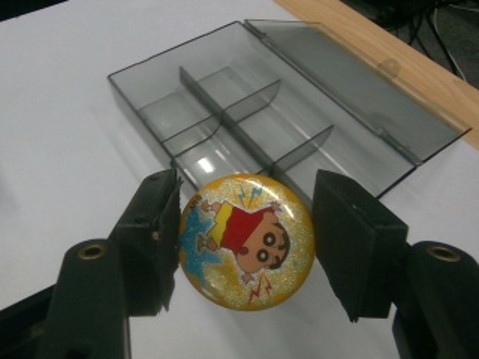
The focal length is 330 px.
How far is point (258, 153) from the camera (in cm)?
24.6
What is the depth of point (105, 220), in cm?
22.5
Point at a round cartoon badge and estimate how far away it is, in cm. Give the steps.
Pixel: (246, 231)
Edge pixels: (246, 175), (246, 310)
Apparent span = 310 - 175 = 135 px
True span ≈ 3.5 cm
Depth = focal length * true span / apparent span = 330 * 3.5 / 135 = 8.6 cm
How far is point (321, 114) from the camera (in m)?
0.25
